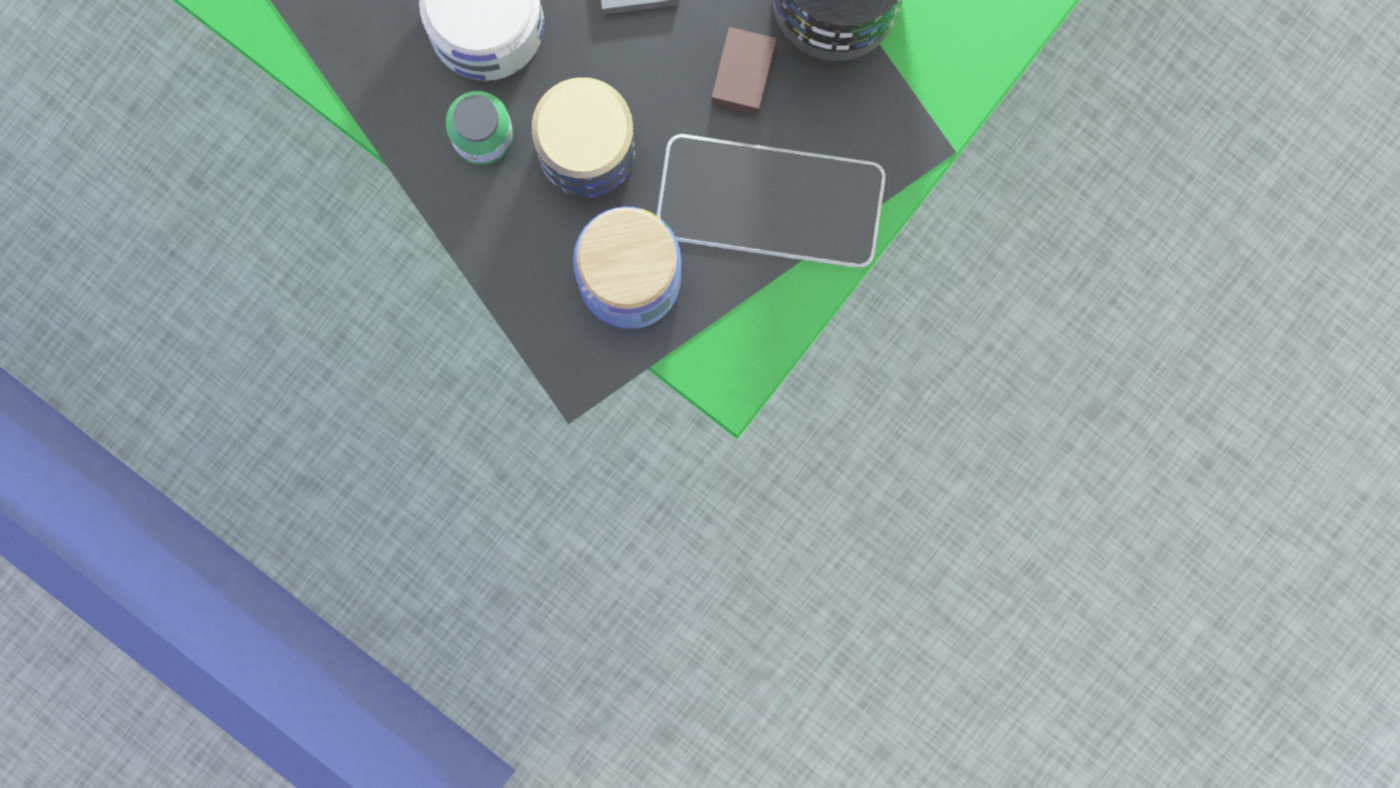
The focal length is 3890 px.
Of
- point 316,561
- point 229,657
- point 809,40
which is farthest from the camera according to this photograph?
point 316,561

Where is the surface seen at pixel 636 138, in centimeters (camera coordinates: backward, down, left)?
(-266.0, -17.5, 4.3)

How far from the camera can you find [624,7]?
8.684 feet

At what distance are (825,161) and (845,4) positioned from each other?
237 mm

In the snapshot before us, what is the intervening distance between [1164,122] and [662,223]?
101.1 centimetres

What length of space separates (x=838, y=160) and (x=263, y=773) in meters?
1.006

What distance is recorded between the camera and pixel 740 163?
2651 mm

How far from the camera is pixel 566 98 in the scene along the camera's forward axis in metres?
2.538

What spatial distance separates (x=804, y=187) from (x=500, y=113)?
8.55 inches

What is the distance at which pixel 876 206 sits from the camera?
2.649 metres

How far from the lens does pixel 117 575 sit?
7.766ft

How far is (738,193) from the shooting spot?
264.9 centimetres

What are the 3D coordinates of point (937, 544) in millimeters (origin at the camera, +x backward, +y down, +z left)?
(-3405, 132, -208)

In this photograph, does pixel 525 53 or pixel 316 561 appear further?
pixel 316 561

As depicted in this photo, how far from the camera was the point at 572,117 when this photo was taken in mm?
2538

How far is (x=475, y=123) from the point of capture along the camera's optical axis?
2.573 meters

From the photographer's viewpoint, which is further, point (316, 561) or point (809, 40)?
point (316, 561)

